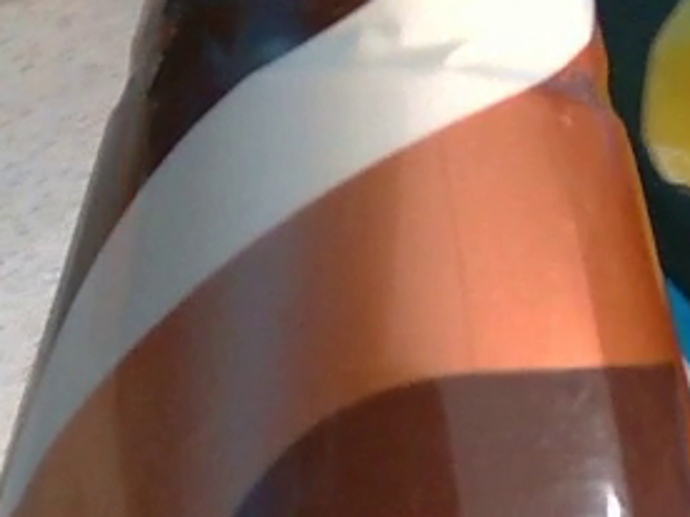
How far from the camera would you say point column 76, row 428 is?
about 52 mm
Length of the straight line joining point column 76, row 428 and point column 396, row 505?
about 18 mm
For this image, determine the depth of point column 396, row 505.
about 46 mm
Is point column 3, row 338 nearer the camera than point column 131, row 340, or is it the reverse?
point column 131, row 340
Find the distance between point column 273, row 213 and the camera.
about 51 mm
